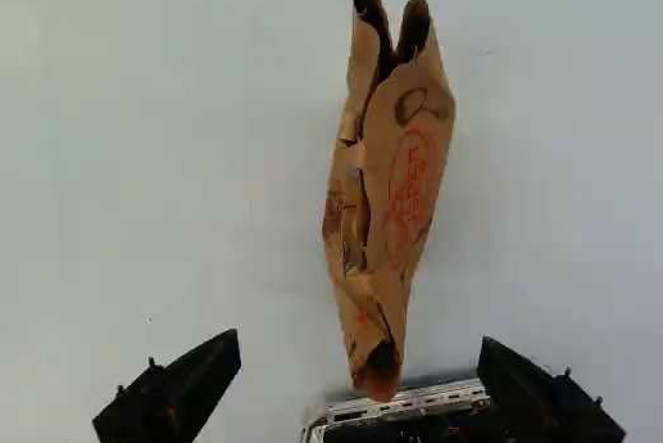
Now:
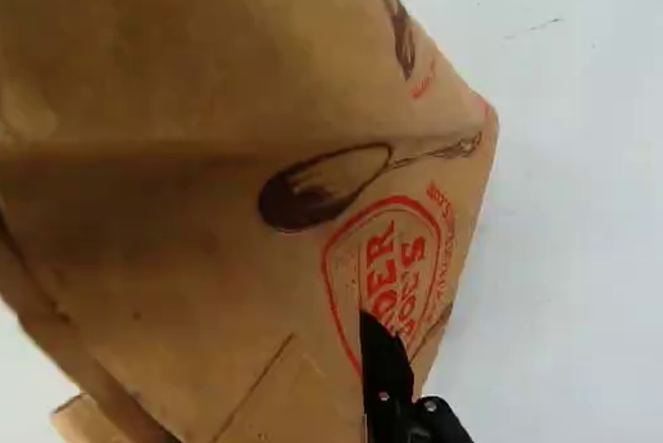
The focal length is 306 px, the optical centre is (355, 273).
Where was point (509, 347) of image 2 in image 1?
[467, 264]
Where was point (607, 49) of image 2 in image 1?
[522, 69]
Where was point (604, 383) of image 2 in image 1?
[534, 295]
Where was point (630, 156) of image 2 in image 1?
[539, 134]
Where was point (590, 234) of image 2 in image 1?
[517, 184]
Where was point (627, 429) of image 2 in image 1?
[553, 334]
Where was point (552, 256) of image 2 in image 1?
[493, 198]
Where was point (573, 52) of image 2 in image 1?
[502, 70]
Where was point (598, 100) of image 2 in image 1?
[518, 99]
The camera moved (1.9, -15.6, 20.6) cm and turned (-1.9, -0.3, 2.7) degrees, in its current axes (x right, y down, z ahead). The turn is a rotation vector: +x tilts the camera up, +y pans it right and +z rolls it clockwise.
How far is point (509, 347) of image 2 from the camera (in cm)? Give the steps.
Same point in image 1: (467, 264)
Lens distortion: small
Corrected for the turn = (467, 264) rotated by (1.9, 0.3, -2.7) degrees = (468, 248)
Shift in y = 248 - 347 = -99 px
Pixels from centre = 248 - 273 = -25 px
Depth = (focal length * move down - pixels from centre * move ahead) / shift = (306 * (-15.6) - (-25) * 20.6) / (-99) = (-4773.6 - (-515)) / (-99) = -4258.6 / (-99) = 43.0 cm
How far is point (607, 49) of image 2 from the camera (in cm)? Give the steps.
Same point in image 1: (522, 69)
Lens distortion: too large to triangulate
Depth by eye ≈ 29.9 cm
